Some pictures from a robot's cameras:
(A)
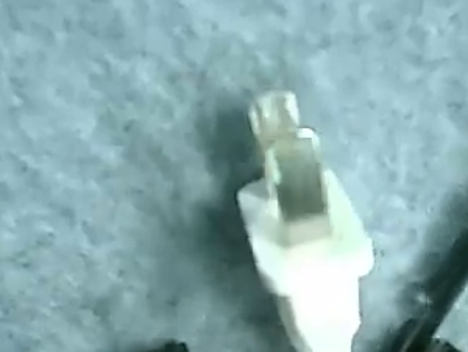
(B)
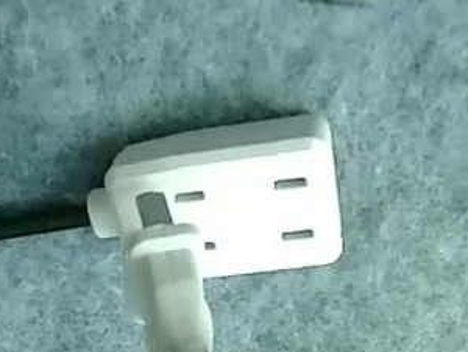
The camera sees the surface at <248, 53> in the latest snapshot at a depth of 0.156 metres.
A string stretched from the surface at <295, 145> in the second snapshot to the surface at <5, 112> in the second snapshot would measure 0.068 metres.
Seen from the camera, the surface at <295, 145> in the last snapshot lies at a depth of 0.146 metres.
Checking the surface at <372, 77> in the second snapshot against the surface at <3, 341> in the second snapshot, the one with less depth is the surface at <372, 77> in the second snapshot.
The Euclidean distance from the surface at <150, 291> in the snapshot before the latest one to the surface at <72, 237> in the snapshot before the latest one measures 0.015 metres.
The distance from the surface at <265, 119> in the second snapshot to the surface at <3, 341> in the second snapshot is 0.092 metres.
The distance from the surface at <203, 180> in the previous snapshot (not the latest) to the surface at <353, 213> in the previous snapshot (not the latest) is 0.023 metres.
